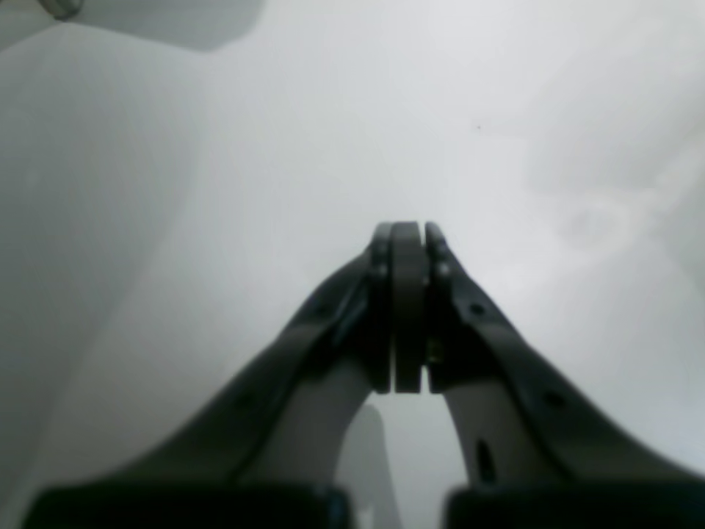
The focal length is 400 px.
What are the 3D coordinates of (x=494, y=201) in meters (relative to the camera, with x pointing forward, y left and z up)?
(0.269, -0.100, 0.044)

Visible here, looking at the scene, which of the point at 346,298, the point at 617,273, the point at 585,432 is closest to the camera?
the point at 585,432

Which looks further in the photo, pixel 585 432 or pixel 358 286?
pixel 358 286

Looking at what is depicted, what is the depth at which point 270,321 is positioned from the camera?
26.2 cm

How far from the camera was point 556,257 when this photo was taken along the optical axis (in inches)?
9.72

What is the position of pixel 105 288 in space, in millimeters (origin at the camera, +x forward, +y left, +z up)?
(290, 163, -16)

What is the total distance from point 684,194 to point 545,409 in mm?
281

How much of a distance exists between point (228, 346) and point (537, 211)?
221mm

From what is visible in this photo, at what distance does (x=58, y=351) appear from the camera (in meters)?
0.28

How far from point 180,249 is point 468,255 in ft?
0.65

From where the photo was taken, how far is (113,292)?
28.8cm

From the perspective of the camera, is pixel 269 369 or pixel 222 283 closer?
pixel 269 369

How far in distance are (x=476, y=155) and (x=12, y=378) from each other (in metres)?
0.34

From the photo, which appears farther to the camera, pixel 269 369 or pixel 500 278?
pixel 500 278

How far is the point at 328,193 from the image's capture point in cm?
29.5

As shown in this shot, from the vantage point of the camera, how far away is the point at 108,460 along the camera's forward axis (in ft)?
0.81

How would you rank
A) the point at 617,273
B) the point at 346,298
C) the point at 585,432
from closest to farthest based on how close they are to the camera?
the point at 585,432, the point at 346,298, the point at 617,273

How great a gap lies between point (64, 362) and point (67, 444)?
5.0 centimetres

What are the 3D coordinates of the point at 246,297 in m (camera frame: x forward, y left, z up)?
(0.272, 0.068, -0.022)

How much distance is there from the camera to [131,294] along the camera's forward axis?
286 mm

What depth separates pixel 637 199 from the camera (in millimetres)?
248

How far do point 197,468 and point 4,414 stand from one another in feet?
0.97

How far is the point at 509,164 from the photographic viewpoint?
27.7 centimetres
